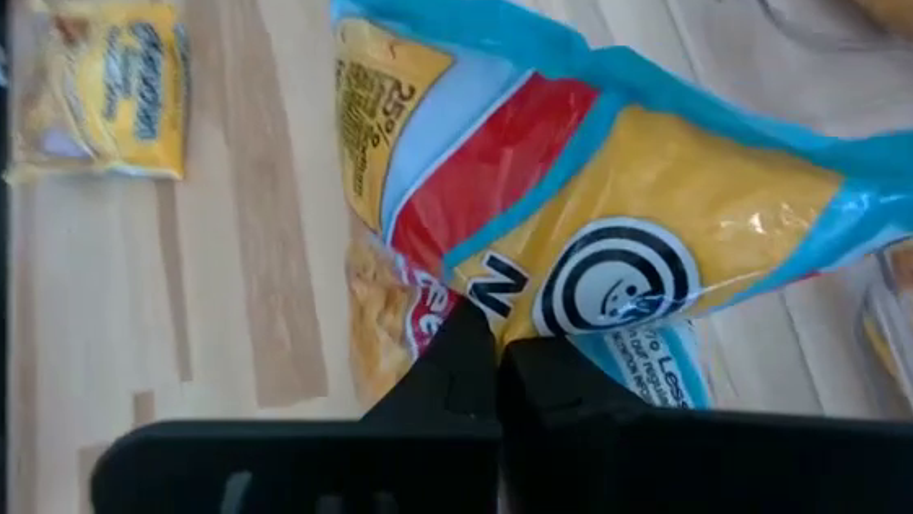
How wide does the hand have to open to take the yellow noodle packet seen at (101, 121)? I'd say 4.2 inches.
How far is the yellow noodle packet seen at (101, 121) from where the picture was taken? Around 13.7 inches.
